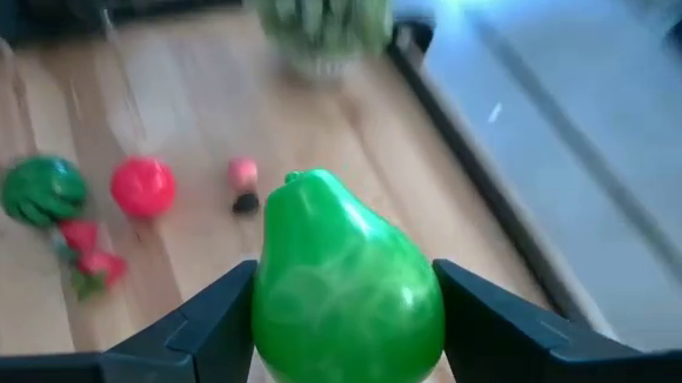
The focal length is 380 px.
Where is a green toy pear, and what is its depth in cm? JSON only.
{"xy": [348, 311], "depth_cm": 7.7}
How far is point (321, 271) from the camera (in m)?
0.080
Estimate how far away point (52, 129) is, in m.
0.387
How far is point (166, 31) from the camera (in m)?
0.470
